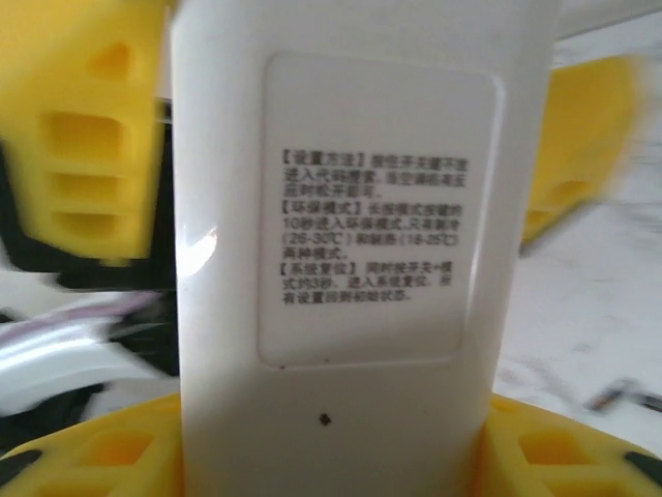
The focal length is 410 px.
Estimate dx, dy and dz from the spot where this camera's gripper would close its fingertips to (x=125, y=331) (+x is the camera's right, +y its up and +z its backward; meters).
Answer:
(-0.120, -0.010, -0.142)

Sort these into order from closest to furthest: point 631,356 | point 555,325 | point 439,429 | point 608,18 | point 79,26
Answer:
point 79,26
point 439,429
point 631,356
point 555,325
point 608,18

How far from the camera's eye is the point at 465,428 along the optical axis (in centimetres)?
6.9

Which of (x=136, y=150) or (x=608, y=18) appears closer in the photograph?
(x=136, y=150)

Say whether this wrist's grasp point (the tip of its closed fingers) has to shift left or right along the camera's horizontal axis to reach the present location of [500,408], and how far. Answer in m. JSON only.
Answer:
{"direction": "right", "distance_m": 0.031}

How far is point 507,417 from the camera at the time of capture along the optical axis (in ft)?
0.243

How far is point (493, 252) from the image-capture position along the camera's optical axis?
6.0 cm

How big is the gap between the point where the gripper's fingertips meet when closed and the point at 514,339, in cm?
41.8

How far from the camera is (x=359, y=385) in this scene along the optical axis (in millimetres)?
60

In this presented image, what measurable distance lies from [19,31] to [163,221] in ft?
0.247

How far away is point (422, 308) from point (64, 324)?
28.7 centimetres

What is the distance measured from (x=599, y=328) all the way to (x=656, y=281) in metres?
0.064

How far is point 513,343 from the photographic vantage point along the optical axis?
0.452 meters

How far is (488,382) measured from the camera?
67 millimetres

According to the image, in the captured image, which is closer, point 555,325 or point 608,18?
point 555,325

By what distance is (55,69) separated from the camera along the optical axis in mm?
47

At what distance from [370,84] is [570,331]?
1.442ft

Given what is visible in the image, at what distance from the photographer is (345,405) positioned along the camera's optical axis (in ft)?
0.199

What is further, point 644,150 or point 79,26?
point 644,150

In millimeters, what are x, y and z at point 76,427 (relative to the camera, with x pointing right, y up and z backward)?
(-43, -29, -67)

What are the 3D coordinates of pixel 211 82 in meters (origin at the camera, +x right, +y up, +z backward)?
(-0.014, 0.020, -0.048)

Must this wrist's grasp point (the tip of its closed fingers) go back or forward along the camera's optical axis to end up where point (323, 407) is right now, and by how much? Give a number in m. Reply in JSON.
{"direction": "back", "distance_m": 0.033}

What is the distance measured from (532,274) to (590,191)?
406 mm

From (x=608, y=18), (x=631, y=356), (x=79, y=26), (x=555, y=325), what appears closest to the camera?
(x=79, y=26)

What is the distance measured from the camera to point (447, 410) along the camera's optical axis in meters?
0.065

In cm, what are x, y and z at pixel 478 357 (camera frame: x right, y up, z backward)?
(2.3, -1.7, -6.4)

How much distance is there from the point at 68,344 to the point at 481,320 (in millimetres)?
279
